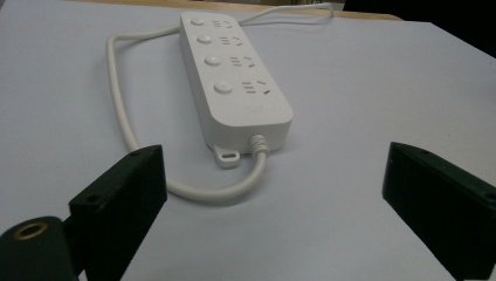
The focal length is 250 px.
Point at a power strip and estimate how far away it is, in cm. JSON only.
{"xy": [243, 108], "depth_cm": 19.5}
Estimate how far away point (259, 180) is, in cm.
18.9
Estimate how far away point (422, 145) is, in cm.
26.1
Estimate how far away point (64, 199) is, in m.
0.152
